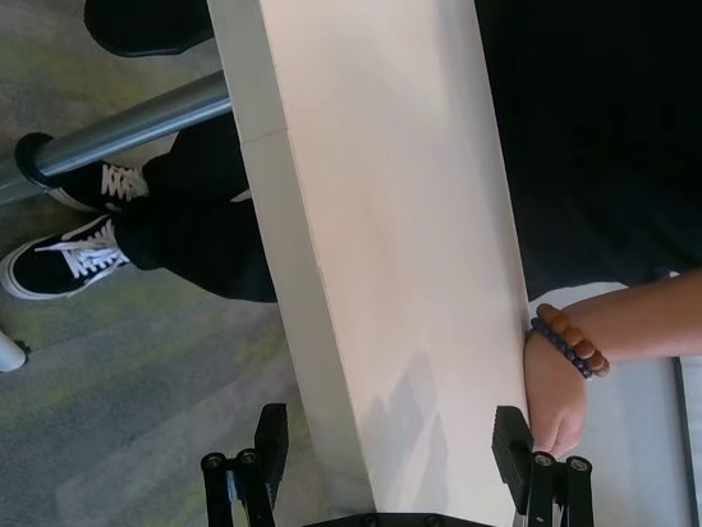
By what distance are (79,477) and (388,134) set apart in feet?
3.043

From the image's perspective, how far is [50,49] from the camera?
94.8 centimetres

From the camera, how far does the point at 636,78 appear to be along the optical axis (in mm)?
435

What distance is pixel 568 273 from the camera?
57.0 centimetres

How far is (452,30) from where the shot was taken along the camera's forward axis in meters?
0.351

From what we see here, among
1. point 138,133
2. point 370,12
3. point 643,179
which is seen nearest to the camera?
point 370,12

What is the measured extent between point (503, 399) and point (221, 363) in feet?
3.304

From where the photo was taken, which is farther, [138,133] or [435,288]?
[138,133]

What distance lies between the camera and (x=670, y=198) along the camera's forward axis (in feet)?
1.465

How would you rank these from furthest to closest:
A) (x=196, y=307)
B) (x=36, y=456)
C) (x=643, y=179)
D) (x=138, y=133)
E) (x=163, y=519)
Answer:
1. (x=196, y=307)
2. (x=163, y=519)
3. (x=36, y=456)
4. (x=643, y=179)
5. (x=138, y=133)

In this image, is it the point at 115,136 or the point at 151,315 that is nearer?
the point at 115,136

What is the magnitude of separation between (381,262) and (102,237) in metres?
0.832

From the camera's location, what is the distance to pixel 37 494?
800 millimetres

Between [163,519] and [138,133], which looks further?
[163,519]

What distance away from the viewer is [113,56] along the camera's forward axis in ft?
3.519

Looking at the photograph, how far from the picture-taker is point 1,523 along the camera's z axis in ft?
2.456

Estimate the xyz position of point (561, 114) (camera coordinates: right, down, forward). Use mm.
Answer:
(202, -142, 482)

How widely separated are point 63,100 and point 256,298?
0.557 metres

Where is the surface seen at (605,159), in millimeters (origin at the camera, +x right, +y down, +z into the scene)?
(238, -97, 470)

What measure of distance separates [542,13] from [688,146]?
18.6 cm

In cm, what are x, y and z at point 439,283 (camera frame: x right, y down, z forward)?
(4.1, 0.9, 23.1)

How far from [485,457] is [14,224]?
2.879 ft

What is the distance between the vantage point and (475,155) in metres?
0.355
